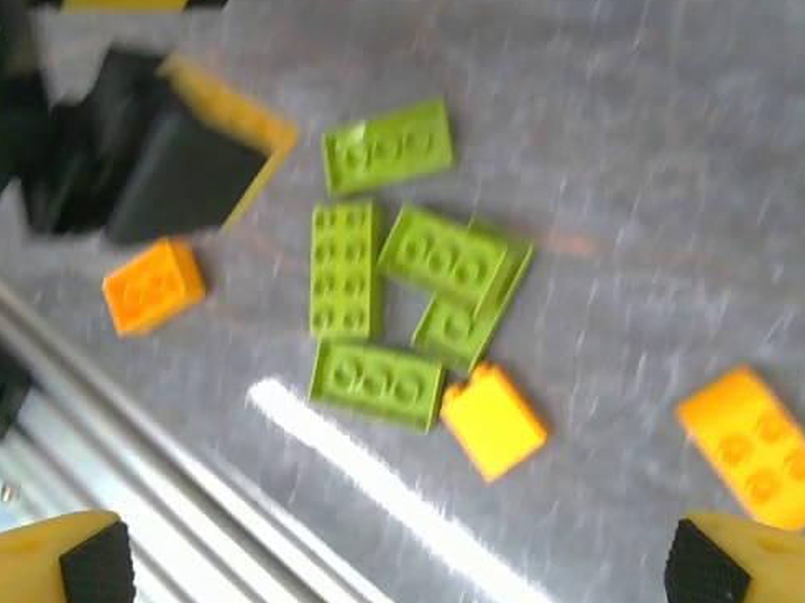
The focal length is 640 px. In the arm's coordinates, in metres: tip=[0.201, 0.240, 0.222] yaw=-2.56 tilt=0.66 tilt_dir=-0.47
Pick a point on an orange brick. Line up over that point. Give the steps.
Orange brick: pixel (761, 446)
Where the gripper would land: (565, 426)
Gap right in the picture: about 0.074 m
Gap up in the picture: about -0.003 m
Picture right, in the arm's axes = (cos(yaw), sin(yaw)) = (cos(-2.56), sin(-2.56)) = (-0.836, -0.549)
Picture up, in the arm's axes = (-sin(yaw), cos(yaw)) = (0.549, -0.836)
Move = gap right * picture right + gap up * picture up = 0.074 * (-0.836, -0.549) + (-0.003) * (0.549, -0.836) = (-0.064, -0.038) m
Target = tip + move = (0.201, 0.240) + (-0.064, -0.038) = (0.137, 0.202) m
Length of the move = sqrt((-0.064)^2 + (-0.038)^2) = 0.074 m
Already lined up (within 0.02 m)? 0.074 >= 0.02, so no
